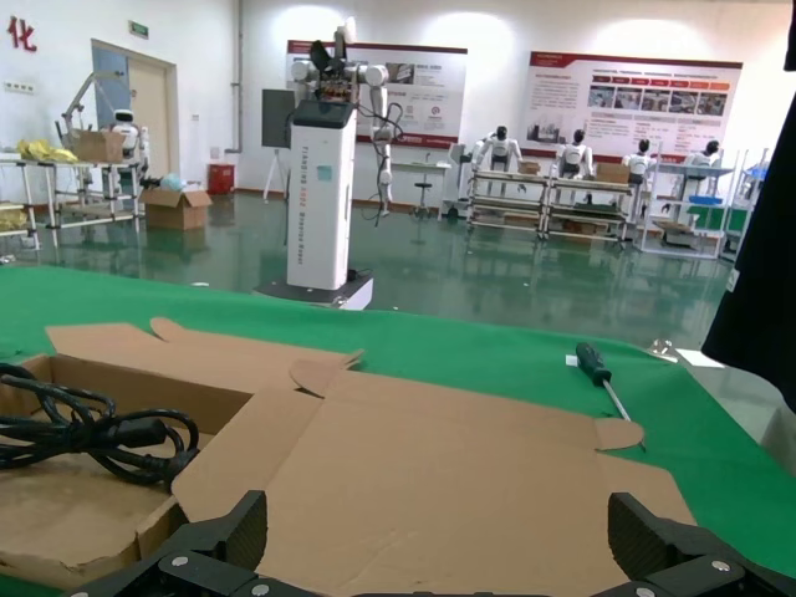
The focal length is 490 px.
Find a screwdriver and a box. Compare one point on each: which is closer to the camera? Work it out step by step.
Screwdriver: at (590, 360), depth ≈ 67.9 cm
Box: at (178, 210), depth ≈ 495.9 cm
Compare the depths: 67.9 < 495.9
Answer: screwdriver
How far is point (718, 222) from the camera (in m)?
5.450
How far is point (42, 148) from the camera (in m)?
3.658
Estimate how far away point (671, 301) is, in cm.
384.0
